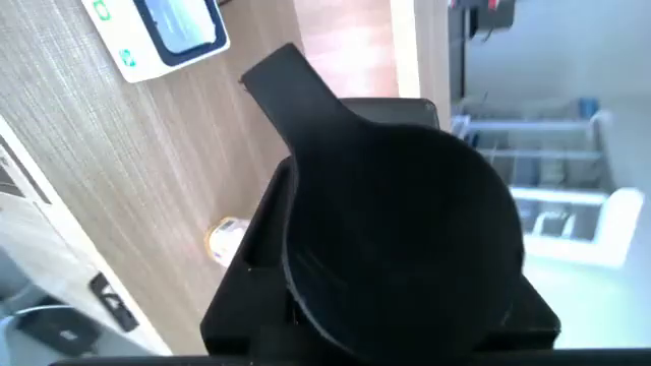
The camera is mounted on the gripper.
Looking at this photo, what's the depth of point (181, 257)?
From the lens, point (181, 257) is about 44.5 centimetres away.
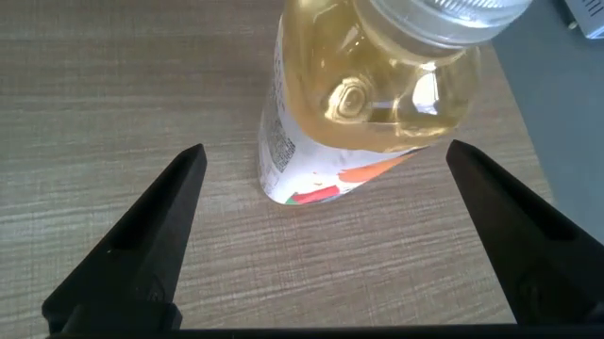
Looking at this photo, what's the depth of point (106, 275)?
From the lens, point (106, 275) is about 6.5 centimetres away.
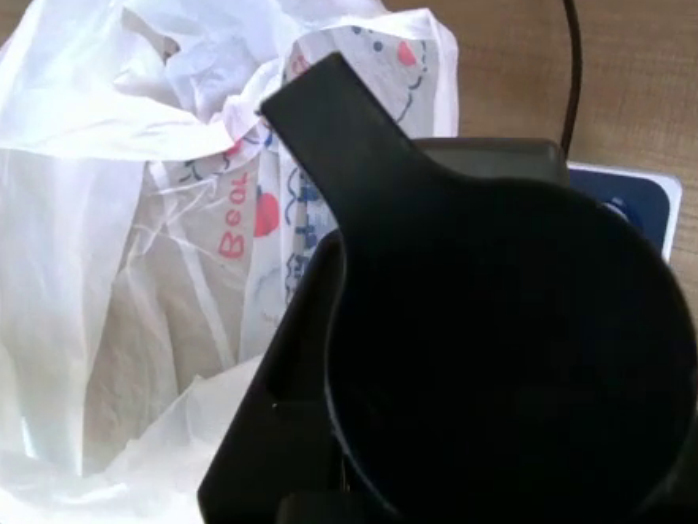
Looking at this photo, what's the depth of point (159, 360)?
From the lens, point (159, 360) is about 32.7 centimetres away.
